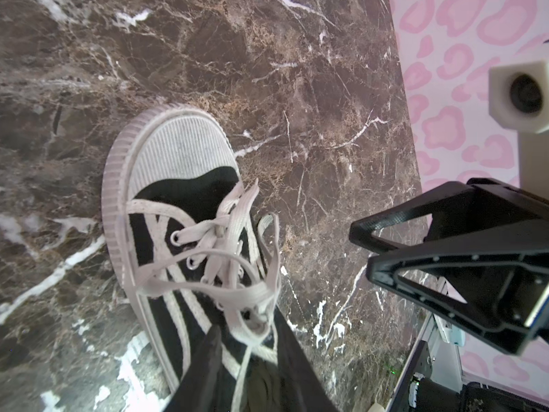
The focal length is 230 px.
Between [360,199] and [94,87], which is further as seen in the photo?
[360,199]

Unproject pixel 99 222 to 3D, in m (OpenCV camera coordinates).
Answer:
(-0.113, 0.010, 0.136)

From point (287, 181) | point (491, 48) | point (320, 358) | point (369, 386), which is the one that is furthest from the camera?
point (491, 48)

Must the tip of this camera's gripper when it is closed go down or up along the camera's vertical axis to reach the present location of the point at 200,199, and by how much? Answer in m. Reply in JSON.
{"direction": "up", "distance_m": 0.055}

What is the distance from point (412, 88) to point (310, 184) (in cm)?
46.7

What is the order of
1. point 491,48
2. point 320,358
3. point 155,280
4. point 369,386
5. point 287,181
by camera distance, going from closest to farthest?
point 155,280
point 287,181
point 320,358
point 369,386
point 491,48

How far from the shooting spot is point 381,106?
450mm

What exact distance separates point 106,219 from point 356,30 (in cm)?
45.6

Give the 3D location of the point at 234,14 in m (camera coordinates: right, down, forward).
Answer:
(-0.040, -0.175, 0.222)

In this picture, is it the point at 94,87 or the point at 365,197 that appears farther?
the point at 365,197

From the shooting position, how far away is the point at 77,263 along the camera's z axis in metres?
0.13

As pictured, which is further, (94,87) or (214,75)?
(214,75)

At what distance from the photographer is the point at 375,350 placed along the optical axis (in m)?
0.38

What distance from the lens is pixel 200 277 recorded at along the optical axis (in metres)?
0.13

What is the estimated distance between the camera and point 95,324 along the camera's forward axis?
13.1 cm

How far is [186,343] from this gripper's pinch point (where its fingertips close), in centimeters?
4.8

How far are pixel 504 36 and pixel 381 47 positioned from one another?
21.9 cm

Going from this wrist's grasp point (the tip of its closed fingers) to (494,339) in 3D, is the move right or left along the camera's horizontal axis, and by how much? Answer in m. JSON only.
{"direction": "right", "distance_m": 0.126}

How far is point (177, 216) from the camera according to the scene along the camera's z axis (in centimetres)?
13.4

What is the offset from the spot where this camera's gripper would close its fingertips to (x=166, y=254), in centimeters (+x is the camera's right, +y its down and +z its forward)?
(-5.0, -2.5, 3.1)

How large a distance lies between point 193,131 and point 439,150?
63.2cm

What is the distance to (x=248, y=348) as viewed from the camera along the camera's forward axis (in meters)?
0.13

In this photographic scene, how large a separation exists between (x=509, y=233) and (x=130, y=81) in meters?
0.24

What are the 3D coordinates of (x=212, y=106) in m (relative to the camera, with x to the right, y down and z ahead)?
(-0.056, -0.082, 0.199)

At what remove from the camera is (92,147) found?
0.444 ft

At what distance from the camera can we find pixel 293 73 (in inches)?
11.00

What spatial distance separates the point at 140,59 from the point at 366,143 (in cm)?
34.3
